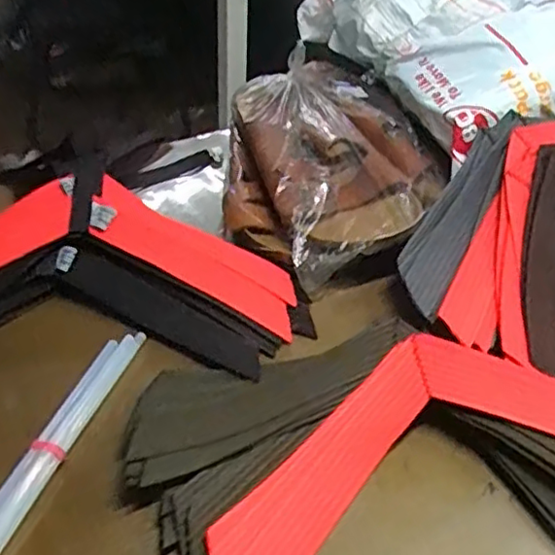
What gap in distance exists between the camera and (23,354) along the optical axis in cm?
50.0

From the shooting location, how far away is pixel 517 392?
45.0 cm

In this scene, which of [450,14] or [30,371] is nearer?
[30,371]

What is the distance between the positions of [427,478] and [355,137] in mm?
313

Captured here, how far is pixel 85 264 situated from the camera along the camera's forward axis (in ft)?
1.741

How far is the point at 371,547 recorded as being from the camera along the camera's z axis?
39.7cm

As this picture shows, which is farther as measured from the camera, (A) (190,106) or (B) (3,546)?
(A) (190,106)

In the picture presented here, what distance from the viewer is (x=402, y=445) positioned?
0.447 m

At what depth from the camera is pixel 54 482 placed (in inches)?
16.69

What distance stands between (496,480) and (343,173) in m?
0.289

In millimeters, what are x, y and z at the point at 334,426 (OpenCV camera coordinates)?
(39, 99, 438)

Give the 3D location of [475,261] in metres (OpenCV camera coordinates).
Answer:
(0.160, -0.013, 0.513)

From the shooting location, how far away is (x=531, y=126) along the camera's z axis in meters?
0.540

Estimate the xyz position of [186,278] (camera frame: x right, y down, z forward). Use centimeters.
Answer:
(-7.4, 0.0, 52.9)

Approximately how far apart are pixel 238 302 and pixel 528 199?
0.828ft

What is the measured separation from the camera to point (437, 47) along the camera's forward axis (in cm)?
61.5

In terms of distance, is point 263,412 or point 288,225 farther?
point 288,225

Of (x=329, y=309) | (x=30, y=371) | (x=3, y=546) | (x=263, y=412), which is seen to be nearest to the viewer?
(x=3, y=546)

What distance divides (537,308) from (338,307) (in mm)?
164

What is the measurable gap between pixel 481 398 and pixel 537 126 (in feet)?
0.812

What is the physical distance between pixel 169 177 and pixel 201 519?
0.407 metres

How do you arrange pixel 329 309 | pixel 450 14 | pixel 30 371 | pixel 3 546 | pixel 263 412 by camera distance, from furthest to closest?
pixel 450 14
pixel 329 309
pixel 30 371
pixel 263 412
pixel 3 546

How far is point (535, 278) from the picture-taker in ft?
1.648
